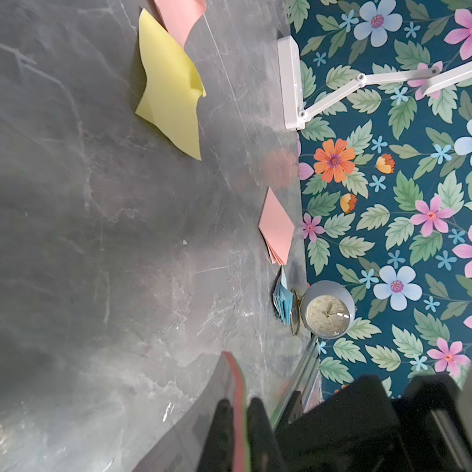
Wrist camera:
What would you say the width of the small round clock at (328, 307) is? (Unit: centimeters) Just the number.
8.6

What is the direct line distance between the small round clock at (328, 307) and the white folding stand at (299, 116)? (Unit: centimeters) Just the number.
31.4

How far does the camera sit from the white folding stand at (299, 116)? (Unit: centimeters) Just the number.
58.1

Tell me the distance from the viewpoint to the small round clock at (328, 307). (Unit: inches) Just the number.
20.9

